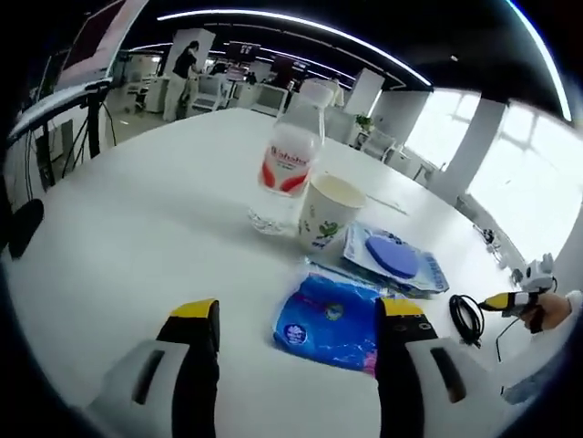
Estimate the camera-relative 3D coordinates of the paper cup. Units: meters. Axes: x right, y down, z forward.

(0.034, -0.011, 0.187)

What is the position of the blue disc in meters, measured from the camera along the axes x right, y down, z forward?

(0.154, 0.065, 0.270)

